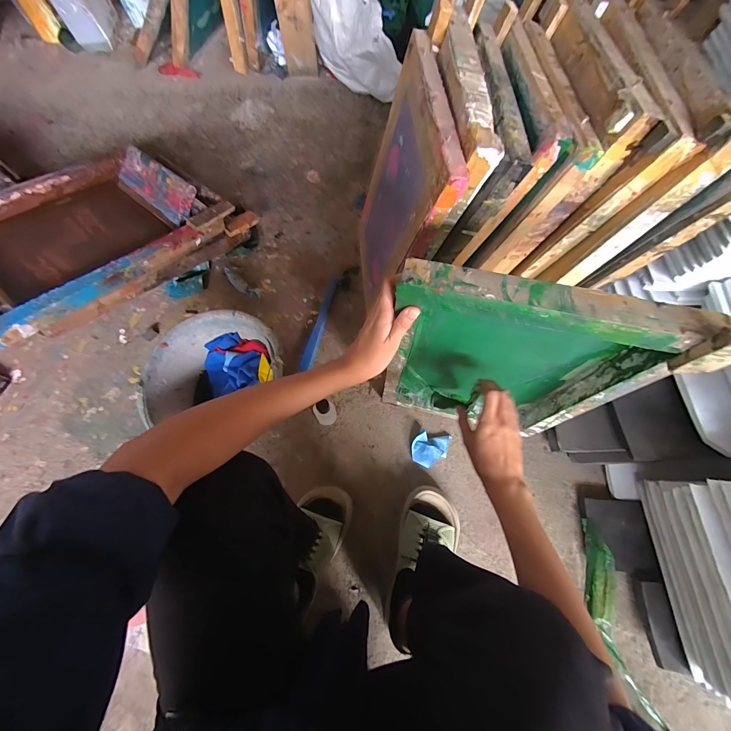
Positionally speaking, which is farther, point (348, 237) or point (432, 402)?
point (348, 237)

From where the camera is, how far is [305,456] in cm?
65.3

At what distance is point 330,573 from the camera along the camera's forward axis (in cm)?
58.6

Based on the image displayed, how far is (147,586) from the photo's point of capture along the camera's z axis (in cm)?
21.4

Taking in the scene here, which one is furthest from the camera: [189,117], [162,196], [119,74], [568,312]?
[119,74]

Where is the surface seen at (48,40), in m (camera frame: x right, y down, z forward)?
(-1.139, -1.167, 1.159)

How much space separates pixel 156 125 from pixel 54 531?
1.264 meters

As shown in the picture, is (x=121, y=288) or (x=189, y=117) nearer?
(x=121, y=288)

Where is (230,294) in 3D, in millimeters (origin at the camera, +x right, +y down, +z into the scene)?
(-328, -171, 783)

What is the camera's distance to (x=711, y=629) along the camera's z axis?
459 mm

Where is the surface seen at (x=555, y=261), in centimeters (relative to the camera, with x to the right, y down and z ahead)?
(33.5, -18.2, 56.7)

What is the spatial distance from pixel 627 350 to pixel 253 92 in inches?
50.85

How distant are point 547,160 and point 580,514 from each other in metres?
0.604

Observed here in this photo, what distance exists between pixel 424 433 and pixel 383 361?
330mm

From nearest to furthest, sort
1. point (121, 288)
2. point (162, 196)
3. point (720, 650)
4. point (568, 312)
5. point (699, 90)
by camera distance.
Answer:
1. point (568, 312)
2. point (699, 90)
3. point (720, 650)
4. point (121, 288)
5. point (162, 196)

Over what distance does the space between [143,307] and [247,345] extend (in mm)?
350

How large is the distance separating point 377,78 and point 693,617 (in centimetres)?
129.6

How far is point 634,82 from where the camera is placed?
396 mm

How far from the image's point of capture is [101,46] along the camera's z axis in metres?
1.122

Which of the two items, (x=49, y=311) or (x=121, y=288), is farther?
(x=121, y=288)

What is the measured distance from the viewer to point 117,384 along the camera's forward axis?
717 mm

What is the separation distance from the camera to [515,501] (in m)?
0.383

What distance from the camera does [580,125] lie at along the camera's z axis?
1.373ft
